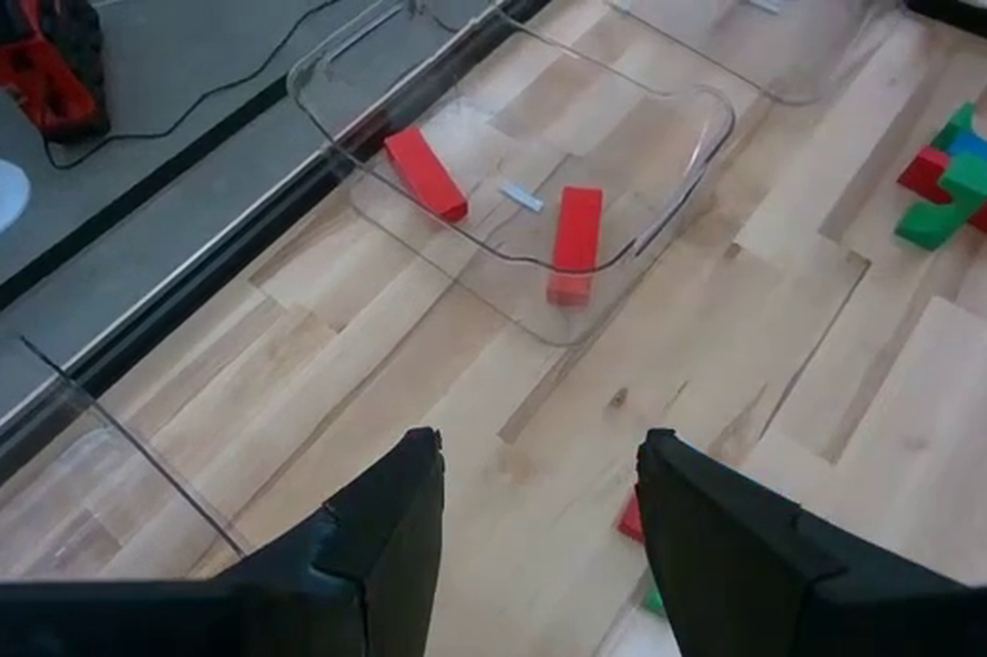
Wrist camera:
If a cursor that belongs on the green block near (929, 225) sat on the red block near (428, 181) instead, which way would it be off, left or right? left
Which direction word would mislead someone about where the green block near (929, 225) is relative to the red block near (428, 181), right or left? left
